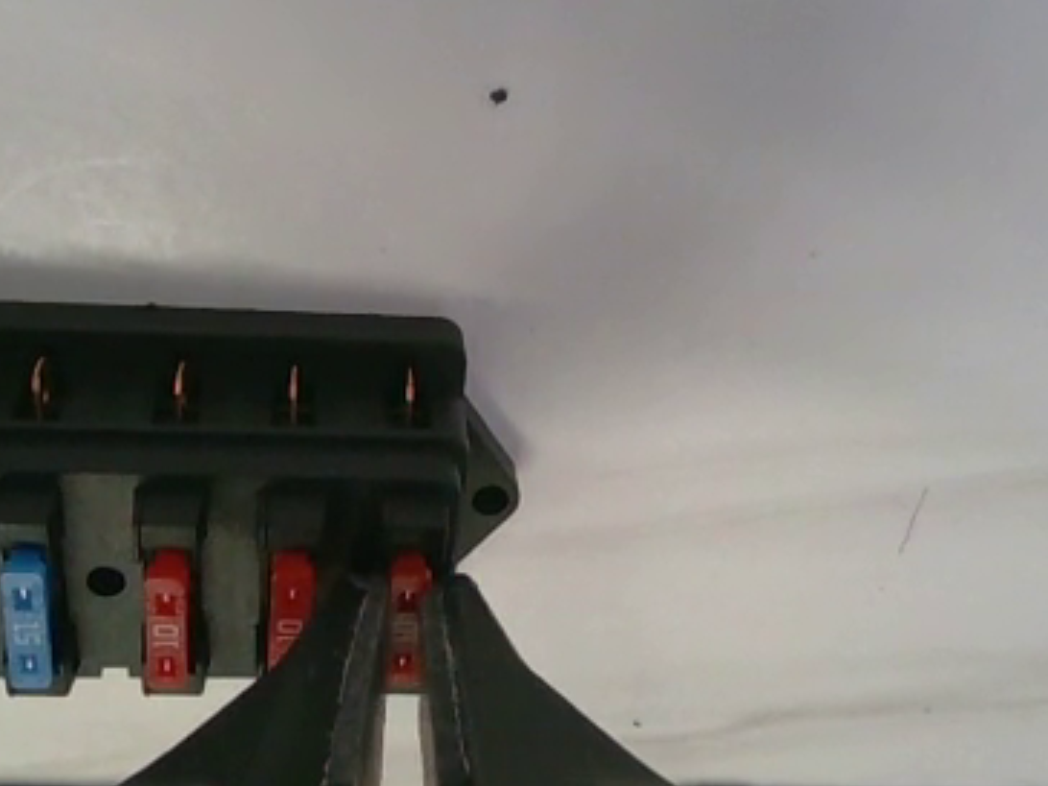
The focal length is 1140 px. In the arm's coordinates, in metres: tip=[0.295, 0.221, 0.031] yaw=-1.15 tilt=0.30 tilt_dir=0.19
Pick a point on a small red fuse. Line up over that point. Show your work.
Small red fuse: at (410, 574)
Going straight down, the gripper lands at: (373, 472)
Error right in the image: about 0.004 m
Error up in the image: about 0.004 m
Image right, in the arm's axes = (cos(yaw), sin(yaw)) = (cos(-1.15), sin(-1.15)) = (0.408, -0.913)
Image up, in the arm's axes = (-sin(yaw), cos(yaw)) = (0.913, 0.408)
Move = error right * image right + error up * image up = 0.004 * (0.408, -0.913) + 0.004 * (0.913, 0.408) = (0.005, -0.002) m
New position = tip + move = (0.295, 0.221) + (0.005, -0.002) = (0.300, 0.219) m
Distance to move = sqrt(0.005^2 + (-0.002)^2) = 0.005 m
Lined up before the move (within 0.02 m)? 0.005 < 0.02, so yes
